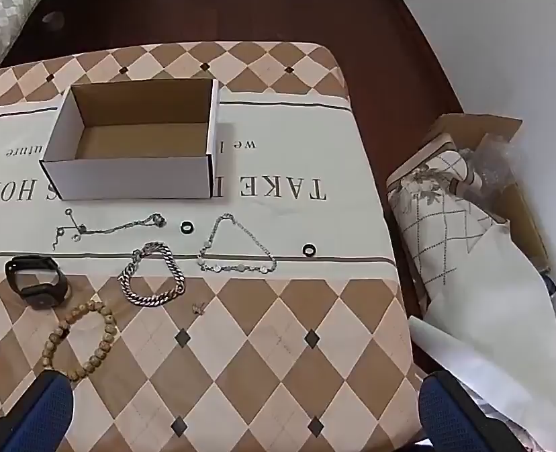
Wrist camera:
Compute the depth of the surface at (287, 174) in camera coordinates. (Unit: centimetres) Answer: 47.5
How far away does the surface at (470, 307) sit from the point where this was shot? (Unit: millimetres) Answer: 686
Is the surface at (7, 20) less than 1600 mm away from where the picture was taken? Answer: yes
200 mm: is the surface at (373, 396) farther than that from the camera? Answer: yes
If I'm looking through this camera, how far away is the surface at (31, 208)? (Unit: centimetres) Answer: 42.0
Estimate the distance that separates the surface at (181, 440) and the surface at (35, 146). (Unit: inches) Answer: 15.8
